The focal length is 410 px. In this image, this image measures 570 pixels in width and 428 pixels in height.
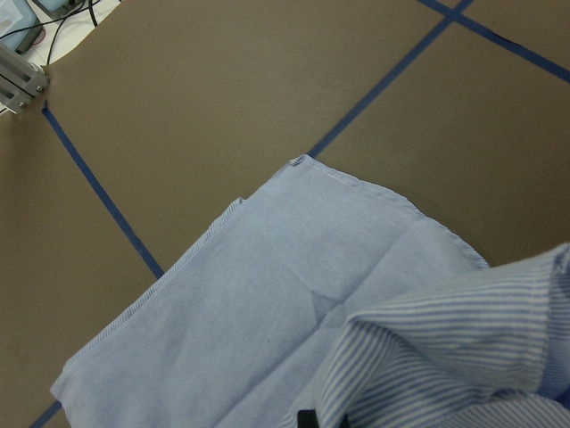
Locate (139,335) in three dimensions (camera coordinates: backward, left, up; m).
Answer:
(-0.393, 0.138, -0.116)

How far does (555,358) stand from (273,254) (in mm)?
230

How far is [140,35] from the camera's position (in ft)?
1.82

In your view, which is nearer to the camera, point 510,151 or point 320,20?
point 510,151

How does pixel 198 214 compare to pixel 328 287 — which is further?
pixel 198 214

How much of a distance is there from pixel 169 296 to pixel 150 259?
0.05 metres

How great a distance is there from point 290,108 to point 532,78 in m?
0.23

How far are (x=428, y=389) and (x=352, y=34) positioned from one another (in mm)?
369

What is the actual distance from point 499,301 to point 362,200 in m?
0.20

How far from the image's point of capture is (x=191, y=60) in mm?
506

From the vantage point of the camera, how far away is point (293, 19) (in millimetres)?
474

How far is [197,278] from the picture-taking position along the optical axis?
0.39 meters

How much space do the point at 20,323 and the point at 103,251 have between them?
125 millimetres

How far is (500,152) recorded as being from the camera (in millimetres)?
350

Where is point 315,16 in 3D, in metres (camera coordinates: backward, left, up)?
(-0.465, -0.034, 0.223)

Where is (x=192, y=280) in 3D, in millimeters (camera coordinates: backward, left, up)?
(-390, 88, -63)

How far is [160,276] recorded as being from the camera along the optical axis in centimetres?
41.6

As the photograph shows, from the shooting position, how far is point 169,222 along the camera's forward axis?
1.424ft

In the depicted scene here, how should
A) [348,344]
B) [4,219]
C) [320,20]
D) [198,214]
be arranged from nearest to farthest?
[348,344] < [198,214] < [320,20] < [4,219]

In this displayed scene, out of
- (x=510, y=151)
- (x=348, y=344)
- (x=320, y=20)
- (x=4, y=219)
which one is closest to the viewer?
(x=348, y=344)

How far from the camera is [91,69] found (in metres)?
0.56

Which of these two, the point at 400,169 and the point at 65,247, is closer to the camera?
the point at 400,169

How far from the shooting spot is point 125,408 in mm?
376
